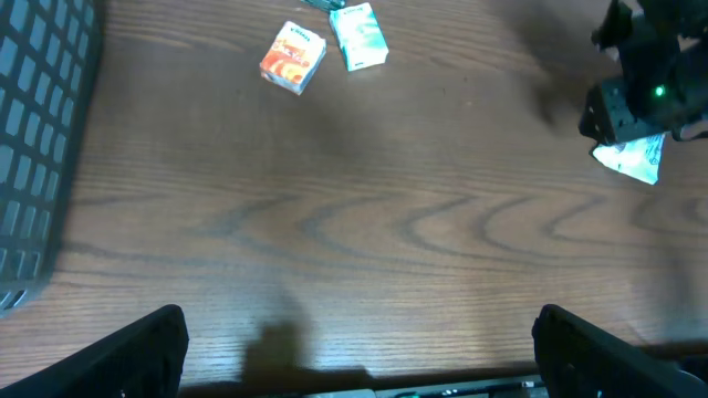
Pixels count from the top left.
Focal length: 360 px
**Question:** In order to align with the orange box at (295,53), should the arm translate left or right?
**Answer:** left

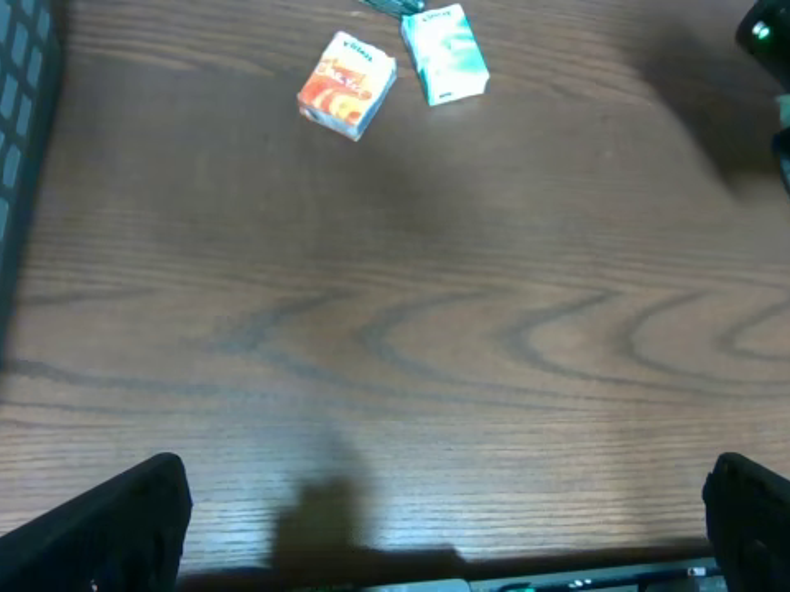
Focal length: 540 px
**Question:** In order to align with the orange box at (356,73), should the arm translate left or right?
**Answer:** left

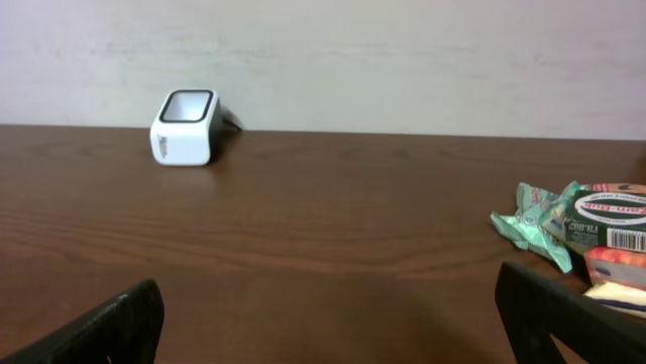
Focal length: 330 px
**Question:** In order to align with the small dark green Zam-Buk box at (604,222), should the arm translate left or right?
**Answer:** right

